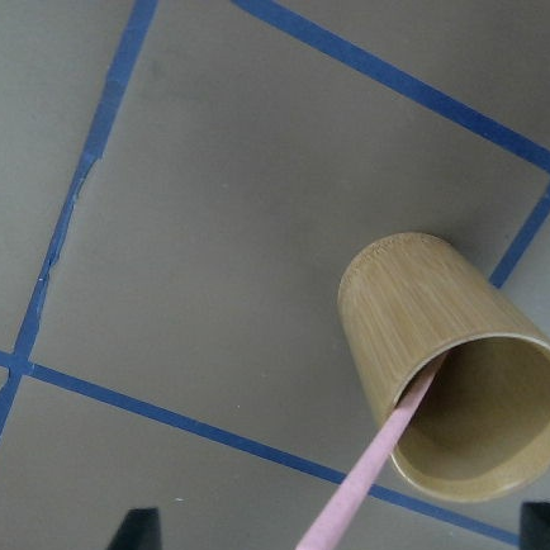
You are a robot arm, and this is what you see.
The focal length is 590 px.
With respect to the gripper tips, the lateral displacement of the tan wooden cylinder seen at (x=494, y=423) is 3.2 inches right.
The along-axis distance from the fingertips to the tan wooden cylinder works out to 4.5 inches.
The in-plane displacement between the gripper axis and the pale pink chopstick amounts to 0.2 inches left and 0.1 inches down.
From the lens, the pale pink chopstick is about 5.9 inches away.
